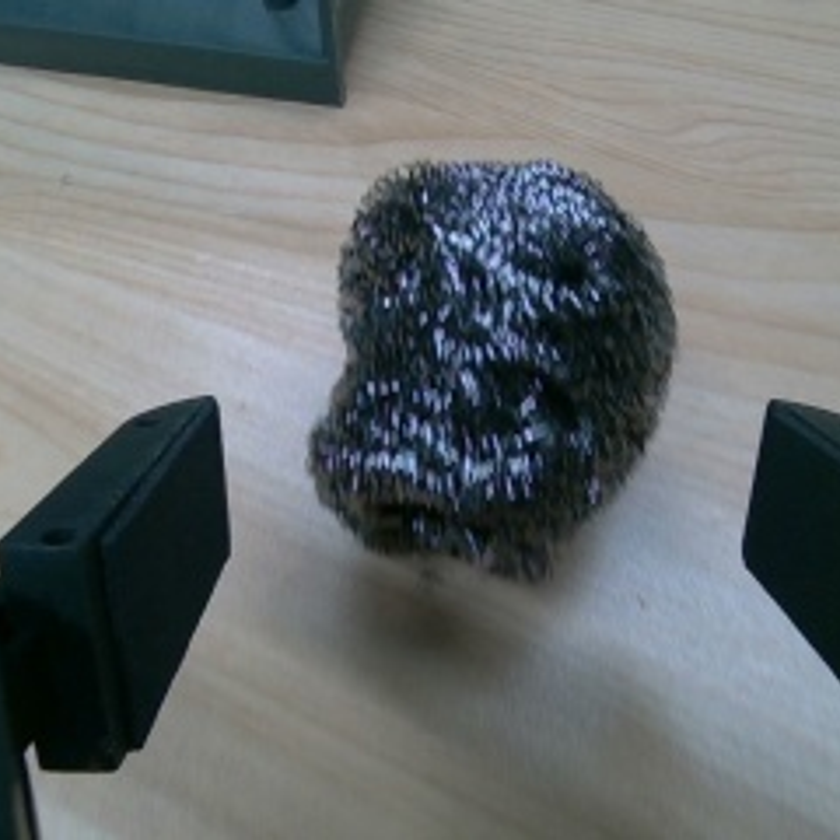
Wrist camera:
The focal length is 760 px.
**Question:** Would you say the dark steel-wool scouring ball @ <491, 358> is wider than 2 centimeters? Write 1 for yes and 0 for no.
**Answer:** 1

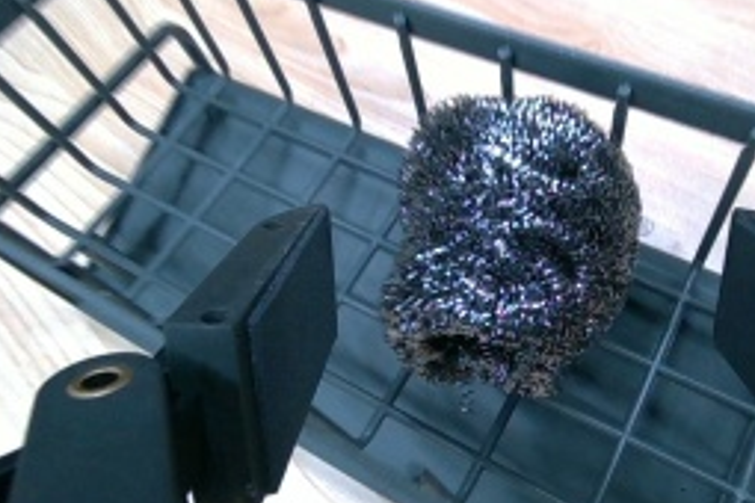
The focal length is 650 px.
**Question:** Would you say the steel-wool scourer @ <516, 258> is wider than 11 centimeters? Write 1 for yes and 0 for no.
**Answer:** 0

